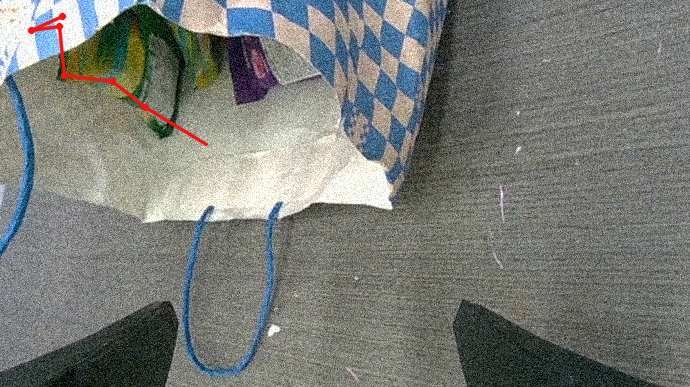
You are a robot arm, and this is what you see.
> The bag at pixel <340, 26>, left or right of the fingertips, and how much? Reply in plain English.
Should be 0.9 centimetres right.
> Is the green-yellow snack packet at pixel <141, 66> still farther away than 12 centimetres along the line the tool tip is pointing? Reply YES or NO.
YES
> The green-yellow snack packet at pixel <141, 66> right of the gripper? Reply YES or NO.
NO
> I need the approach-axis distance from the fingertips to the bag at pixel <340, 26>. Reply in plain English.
Roughly 9.0 centimetres.
